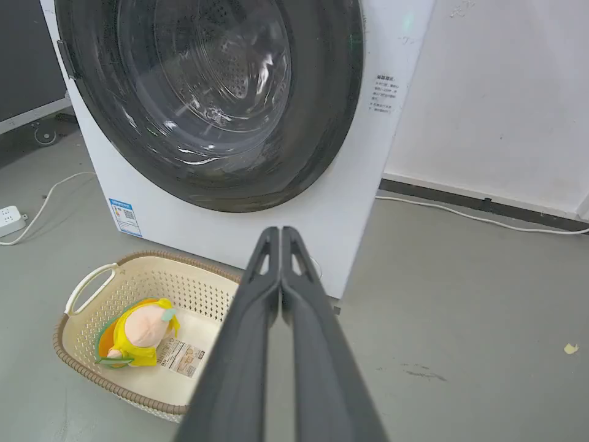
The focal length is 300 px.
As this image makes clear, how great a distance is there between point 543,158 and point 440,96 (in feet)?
1.145

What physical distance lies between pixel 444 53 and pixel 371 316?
0.700 m

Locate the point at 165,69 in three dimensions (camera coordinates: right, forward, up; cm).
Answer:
(-24.4, 54.9, 28.8)

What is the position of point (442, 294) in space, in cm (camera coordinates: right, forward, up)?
(36.1, 76.0, -17.8)

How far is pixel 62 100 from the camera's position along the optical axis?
3.710 ft

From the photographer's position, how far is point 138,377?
1.721 feet

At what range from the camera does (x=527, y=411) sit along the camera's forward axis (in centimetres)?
56.6

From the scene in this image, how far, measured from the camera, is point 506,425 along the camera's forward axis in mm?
545

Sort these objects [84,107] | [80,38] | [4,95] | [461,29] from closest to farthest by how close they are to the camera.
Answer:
[80,38]
[84,107]
[461,29]
[4,95]

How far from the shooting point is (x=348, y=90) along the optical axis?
36.6 cm

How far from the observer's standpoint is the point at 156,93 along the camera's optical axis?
1.774 ft

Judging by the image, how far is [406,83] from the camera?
0.386 meters

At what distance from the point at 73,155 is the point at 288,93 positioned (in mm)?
1140

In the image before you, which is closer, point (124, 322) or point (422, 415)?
point (124, 322)

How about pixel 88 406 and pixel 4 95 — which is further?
pixel 4 95

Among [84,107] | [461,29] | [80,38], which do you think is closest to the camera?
[80,38]

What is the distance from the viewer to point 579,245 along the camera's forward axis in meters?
0.938

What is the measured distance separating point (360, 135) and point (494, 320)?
573 millimetres

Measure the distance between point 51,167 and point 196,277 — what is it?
91.9cm

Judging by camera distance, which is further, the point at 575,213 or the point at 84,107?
the point at 575,213

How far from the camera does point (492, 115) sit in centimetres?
85.7

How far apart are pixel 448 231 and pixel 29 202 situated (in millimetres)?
1322

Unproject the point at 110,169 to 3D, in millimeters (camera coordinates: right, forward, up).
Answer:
(-409, 639, 116)
